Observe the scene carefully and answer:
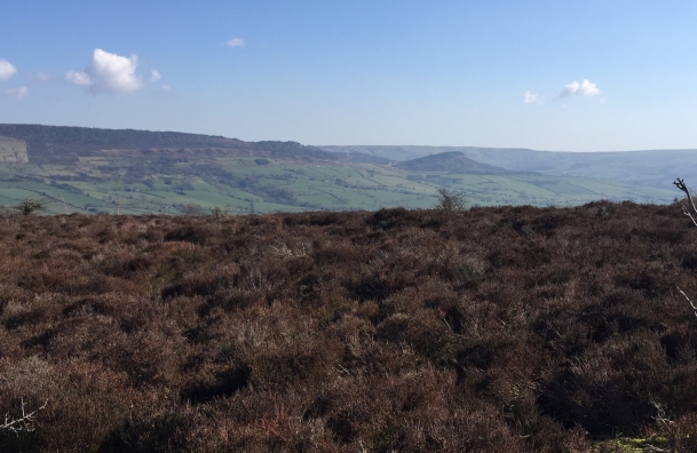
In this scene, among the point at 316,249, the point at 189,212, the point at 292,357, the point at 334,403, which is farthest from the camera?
the point at 189,212

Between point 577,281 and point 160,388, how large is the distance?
5.56 metres

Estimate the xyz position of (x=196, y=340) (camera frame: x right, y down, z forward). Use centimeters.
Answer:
(-183, 138, 600)

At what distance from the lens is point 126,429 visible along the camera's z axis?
3752 millimetres

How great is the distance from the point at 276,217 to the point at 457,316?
12.2 metres

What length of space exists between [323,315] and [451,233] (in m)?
6.36

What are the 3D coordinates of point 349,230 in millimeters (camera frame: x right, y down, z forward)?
(26, 127, 14008)

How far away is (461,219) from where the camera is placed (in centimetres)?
1498

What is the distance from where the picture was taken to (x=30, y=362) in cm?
495

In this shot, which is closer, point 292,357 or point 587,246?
point 292,357

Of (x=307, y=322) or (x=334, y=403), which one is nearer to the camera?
(x=334, y=403)

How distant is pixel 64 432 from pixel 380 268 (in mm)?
5774

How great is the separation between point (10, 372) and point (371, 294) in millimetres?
4624

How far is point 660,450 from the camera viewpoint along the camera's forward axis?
10.9 ft

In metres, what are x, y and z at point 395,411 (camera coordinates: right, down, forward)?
(0.36, 1.42, 3.86)

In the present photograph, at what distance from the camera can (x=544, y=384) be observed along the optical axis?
4402mm

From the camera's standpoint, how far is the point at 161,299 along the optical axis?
7.85 m

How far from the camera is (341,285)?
8.03 m

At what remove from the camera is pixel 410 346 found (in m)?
5.28

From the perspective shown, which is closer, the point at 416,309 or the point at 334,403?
the point at 334,403

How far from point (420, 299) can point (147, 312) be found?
3754 millimetres

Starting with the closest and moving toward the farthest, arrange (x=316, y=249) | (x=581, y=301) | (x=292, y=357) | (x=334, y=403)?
(x=334, y=403), (x=292, y=357), (x=581, y=301), (x=316, y=249)

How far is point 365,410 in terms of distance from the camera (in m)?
3.84
